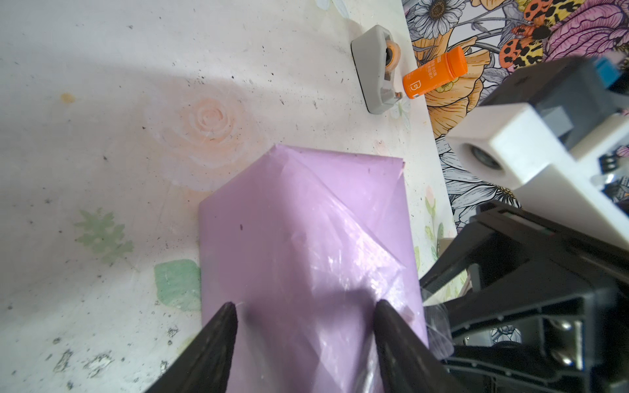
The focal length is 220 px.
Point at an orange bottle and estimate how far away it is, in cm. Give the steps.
Location: (436, 73)
Edge pixels: (429, 61), (441, 85)
Size in pixels = √((441 − 429)² + (85 − 61)²) = 27 px
True size ≈ 5.2 cm
Depth = focal length × true size / size in pixels = 220 × 5.2 / 27 = 42.4 cm
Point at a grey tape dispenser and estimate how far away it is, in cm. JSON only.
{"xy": [374, 68], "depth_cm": 35.2}
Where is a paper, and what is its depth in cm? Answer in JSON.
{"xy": [306, 231], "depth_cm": 7.8}
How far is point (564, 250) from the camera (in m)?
0.11
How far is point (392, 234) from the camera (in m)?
0.11
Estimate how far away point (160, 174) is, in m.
0.16
